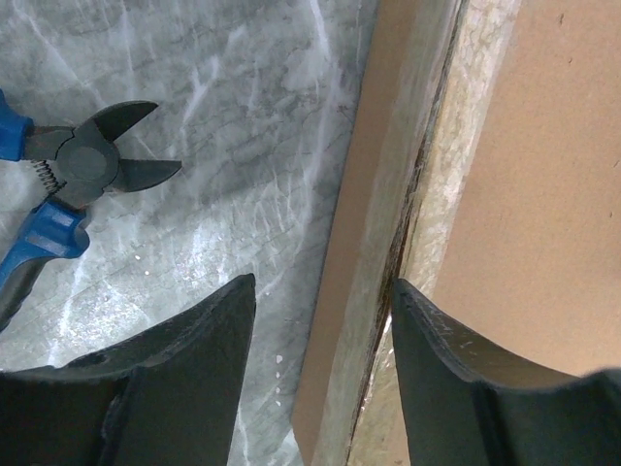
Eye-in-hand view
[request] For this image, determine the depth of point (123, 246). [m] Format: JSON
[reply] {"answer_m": 0.171}
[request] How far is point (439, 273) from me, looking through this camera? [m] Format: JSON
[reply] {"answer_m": 0.157}
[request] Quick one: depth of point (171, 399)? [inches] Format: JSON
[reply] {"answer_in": 3.0}
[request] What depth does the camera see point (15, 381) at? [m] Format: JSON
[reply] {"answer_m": 0.043}
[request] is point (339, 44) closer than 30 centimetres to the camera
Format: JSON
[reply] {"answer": true}
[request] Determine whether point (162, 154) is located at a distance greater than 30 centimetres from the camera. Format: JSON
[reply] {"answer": false}
